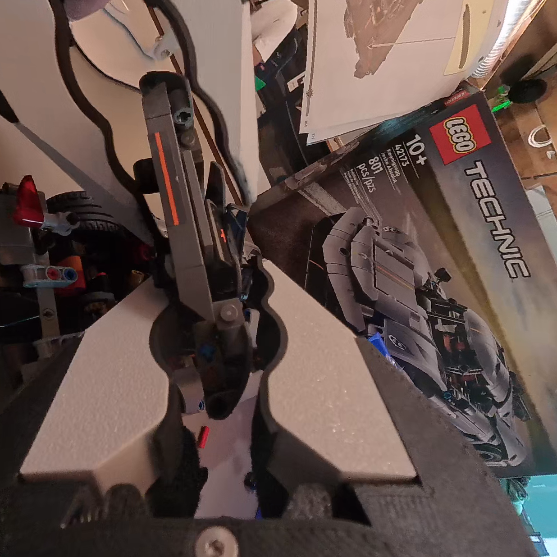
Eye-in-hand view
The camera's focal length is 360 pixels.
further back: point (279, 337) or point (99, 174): point (99, 174)
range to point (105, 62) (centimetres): 30.5
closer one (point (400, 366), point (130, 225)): point (130, 225)
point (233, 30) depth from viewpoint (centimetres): 11.5
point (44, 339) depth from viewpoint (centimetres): 12.9
